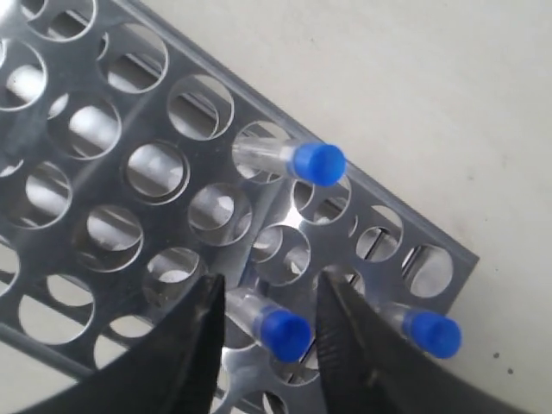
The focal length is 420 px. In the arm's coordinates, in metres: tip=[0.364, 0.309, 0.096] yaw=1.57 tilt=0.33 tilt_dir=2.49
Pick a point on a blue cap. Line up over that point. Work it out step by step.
Blue cap: pixel (316, 163)
Where the gripper would land: (254, 272)
Gap right in the picture ≈ 0.010 m
Gap up in the picture ≈ 0.039 m
Picture right, in the arm's axes = (cos(yaw), sin(yaw)) = (cos(1.57), sin(1.57)) = (0.001, 1.000)
Picture up, in the arm's axes = (-sin(yaw), cos(yaw)) = (-1.000, 0.001)
Move = gap right · picture right + gap up · picture up = 0.010 · (0.001, 1.000) + 0.039 · (-1.000, 0.001) = (-0.039, 0.010) m
New position = tip + move = (0.364, 0.309) + (-0.039, 0.010) = (0.325, 0.319) m
Distance to move = √((-0.039)² + 0.010²) = 0.040 m
Lined up before the move (within 0.02 m)? 0.040 ≥ 0.02, so no
